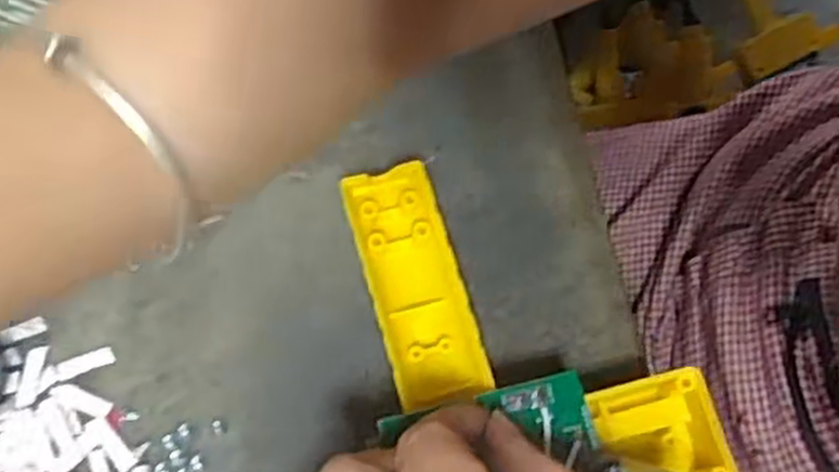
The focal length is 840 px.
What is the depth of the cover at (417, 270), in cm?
30.8
